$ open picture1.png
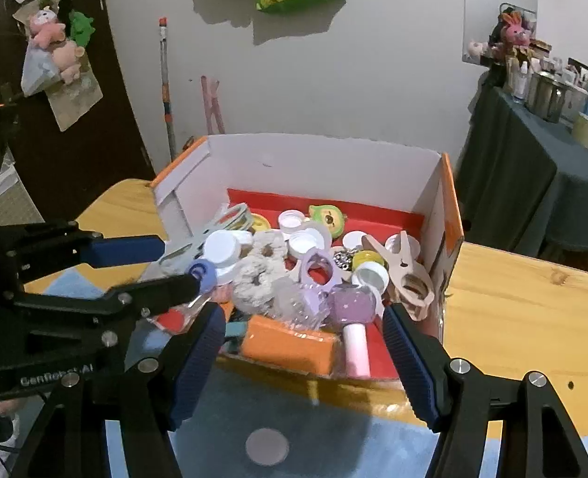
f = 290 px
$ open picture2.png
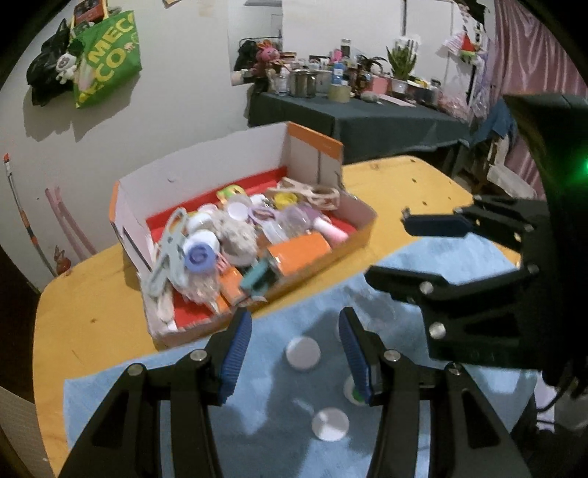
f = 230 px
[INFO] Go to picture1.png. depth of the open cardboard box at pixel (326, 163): 0.312 m.
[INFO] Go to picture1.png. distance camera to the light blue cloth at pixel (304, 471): 0.163 m.
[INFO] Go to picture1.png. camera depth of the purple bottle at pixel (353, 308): 0.213 m.
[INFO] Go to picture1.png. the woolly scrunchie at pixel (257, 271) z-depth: 0.240 m.
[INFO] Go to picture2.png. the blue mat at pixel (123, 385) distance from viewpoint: 0.052 m.
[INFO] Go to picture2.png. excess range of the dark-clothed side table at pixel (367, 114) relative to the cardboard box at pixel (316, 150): 0.334 m.
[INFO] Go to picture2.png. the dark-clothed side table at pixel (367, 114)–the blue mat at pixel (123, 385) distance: 0.841 m.
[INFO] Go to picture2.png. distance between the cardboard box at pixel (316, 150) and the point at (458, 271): 0.267 m.
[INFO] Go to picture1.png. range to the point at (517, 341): 0.213 m.
